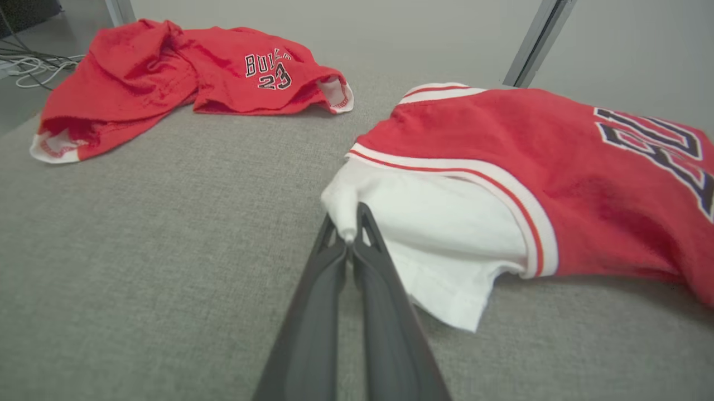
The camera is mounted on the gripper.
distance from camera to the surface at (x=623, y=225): 0.132 metres
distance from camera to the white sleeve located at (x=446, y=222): 0.121 metres
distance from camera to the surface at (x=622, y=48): 0.568 metres
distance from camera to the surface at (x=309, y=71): 0.249 metres
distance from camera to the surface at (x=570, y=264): 0.134 metres
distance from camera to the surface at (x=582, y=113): 0.164 metres
